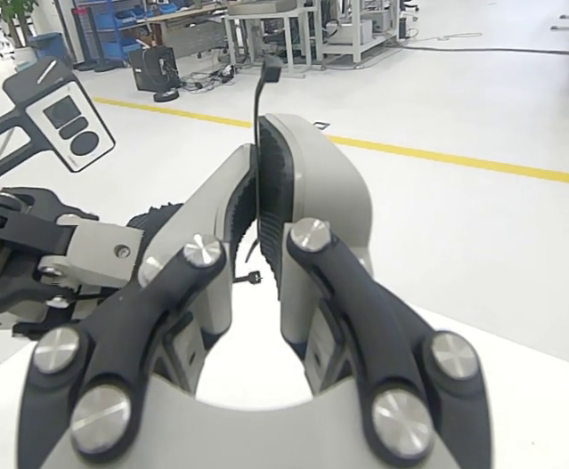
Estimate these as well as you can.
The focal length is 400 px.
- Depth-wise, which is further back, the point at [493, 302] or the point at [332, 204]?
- Comparing the point at [493, 302] with the point at [332, 204], the object at greater depth is the point at [493, 302].
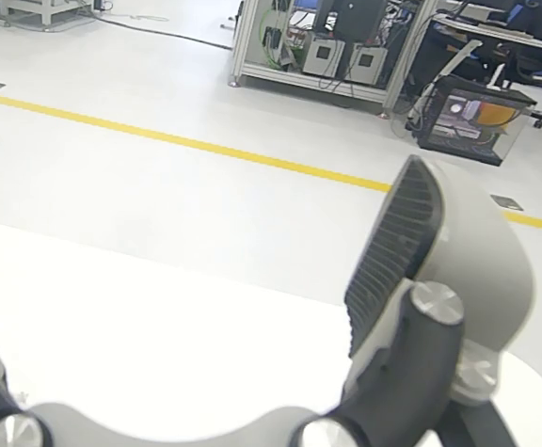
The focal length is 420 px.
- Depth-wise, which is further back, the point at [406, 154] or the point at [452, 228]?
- Comparing the point at [406, 154] with the point at [452, 228], the object at greater depth is the point at [406, 154].
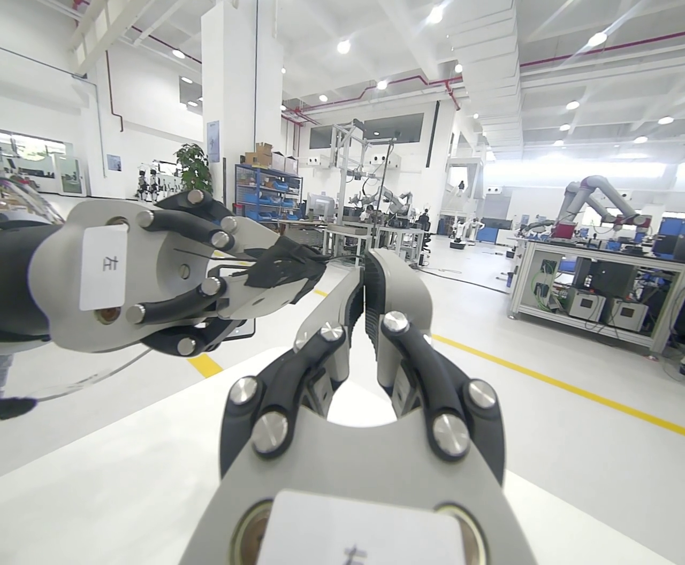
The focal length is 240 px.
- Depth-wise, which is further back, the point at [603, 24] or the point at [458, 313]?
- Comparing the point at [603, 24] with the point at [458, 313], the object at greater depth is the point at [603, 24].
